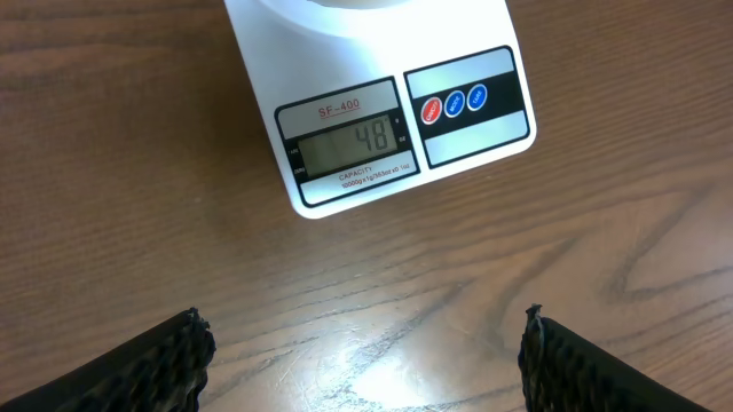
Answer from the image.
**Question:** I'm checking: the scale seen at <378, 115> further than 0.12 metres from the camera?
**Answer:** Yes.

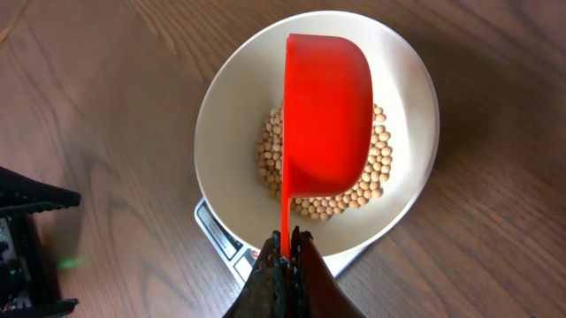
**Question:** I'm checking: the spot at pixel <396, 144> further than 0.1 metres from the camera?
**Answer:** Yes.

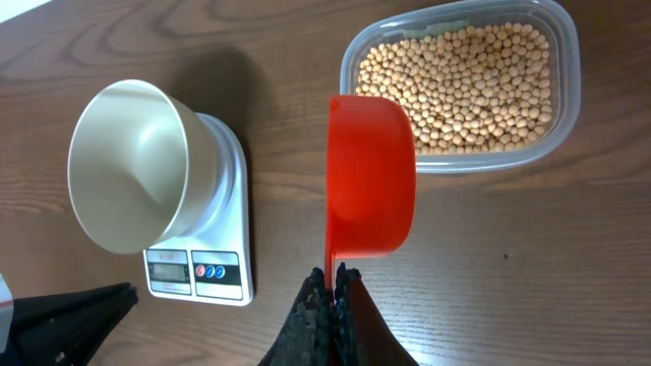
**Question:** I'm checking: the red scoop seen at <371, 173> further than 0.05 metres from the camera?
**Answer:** Yes.

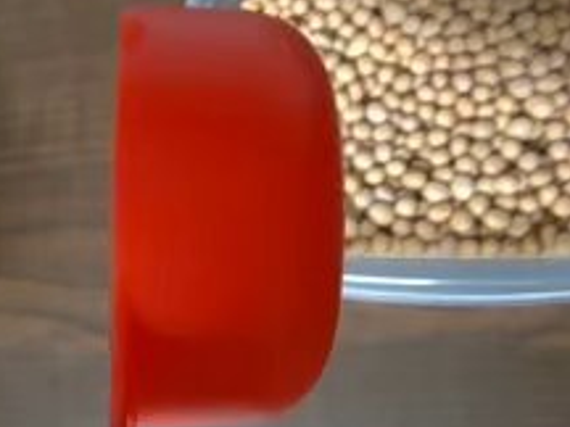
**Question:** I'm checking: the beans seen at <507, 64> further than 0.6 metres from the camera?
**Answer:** No.

